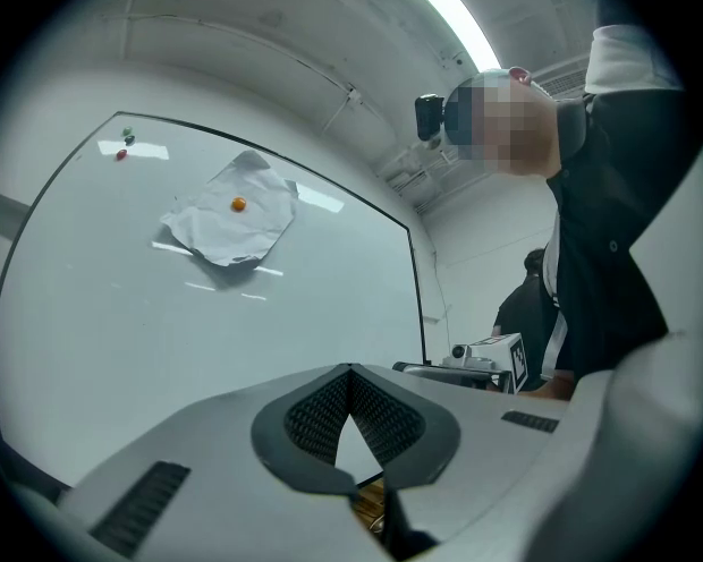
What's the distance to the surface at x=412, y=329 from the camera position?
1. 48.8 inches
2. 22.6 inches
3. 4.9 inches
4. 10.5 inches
2
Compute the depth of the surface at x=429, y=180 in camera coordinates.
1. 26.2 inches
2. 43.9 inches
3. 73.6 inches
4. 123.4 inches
3
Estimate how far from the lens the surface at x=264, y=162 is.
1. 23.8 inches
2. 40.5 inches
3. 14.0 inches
3
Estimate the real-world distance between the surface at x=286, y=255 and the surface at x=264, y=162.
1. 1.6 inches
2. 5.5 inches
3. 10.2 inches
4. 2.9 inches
3
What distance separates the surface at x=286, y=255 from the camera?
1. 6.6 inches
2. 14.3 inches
2
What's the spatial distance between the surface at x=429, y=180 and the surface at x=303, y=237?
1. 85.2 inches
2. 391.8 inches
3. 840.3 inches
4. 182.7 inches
1
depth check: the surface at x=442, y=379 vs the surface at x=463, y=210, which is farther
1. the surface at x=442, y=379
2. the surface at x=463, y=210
2
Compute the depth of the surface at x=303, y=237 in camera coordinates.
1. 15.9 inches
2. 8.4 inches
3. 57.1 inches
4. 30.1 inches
1
